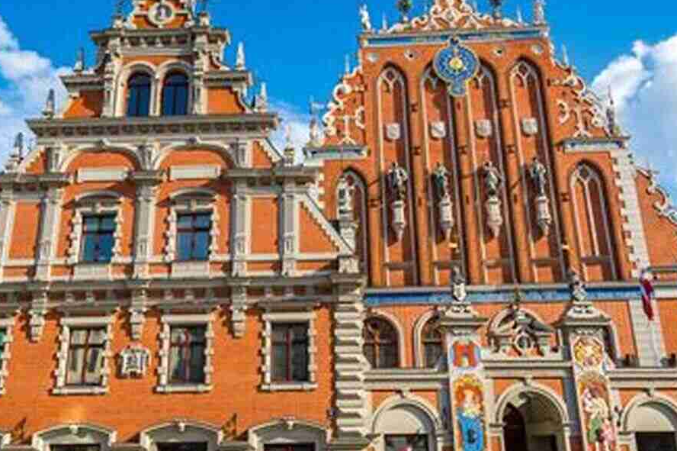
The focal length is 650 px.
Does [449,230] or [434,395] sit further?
[449,230]

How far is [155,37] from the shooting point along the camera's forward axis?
2311 cm

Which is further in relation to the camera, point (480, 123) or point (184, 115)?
point (480, 123)

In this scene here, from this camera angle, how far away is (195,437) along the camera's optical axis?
18.0 m

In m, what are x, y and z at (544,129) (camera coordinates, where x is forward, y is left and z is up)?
(28.83, -9.03, 4.22)

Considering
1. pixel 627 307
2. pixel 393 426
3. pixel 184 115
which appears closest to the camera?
pixel 393 426

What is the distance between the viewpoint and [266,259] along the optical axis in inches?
784

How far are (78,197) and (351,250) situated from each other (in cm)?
908

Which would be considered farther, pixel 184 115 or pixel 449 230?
pixel 449 230

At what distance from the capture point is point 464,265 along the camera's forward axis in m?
26.5

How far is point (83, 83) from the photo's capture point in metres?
22.6

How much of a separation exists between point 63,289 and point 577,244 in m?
19.6

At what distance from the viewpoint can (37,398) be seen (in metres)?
18.5

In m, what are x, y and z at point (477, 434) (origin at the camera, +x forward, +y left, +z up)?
(17.92, -3.79, -5.71)

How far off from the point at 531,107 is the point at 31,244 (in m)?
21.4

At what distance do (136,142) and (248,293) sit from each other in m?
6.70

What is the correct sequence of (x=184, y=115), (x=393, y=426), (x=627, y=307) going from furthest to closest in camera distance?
(x=627, y=307), (x=184, y=115), (x=393, y=426)

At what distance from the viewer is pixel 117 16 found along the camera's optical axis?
23690 mm

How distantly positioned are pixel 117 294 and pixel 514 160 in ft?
57.2

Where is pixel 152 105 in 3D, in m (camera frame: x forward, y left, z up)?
(22.25, 6.44, 4.15)

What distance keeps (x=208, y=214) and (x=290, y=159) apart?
320cm

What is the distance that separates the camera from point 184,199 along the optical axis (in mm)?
20730
